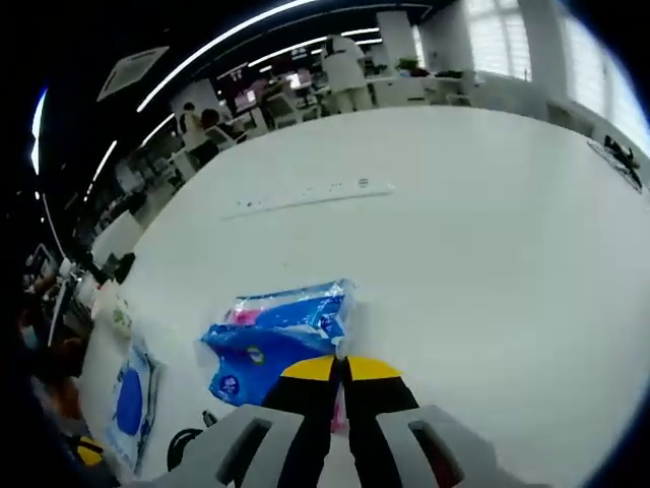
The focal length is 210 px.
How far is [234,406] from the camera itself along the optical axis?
0.447ft

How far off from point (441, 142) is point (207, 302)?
0.491 meters

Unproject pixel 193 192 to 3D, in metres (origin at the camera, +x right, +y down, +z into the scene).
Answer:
(-0.443, -0.192, 0.553)

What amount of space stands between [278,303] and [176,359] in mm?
166

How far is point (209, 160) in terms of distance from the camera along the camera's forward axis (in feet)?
8.593

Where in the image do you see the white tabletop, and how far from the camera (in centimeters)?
[488,234], 19.0 centimeters

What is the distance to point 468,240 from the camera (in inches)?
7.58

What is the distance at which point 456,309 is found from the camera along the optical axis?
152 millimetres

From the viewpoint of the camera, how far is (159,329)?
0.698ft

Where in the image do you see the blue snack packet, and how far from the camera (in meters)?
(274,346), 0.139 meters

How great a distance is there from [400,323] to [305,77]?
3285mm

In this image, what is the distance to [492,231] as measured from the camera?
0.626 feet

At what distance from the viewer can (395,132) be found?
440 millimetres

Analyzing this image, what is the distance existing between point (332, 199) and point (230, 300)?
0.625 ft

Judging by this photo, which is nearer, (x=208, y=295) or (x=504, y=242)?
(x=504, y=242)

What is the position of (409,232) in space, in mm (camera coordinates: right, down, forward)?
(81, -23, 221)

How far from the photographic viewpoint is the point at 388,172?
12.44 inches

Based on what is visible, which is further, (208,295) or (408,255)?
(208,295)

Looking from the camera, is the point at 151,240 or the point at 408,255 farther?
the point at 151,240
